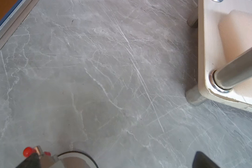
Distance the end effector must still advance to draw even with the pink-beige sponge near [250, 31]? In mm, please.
136
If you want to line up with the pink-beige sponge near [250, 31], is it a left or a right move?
right
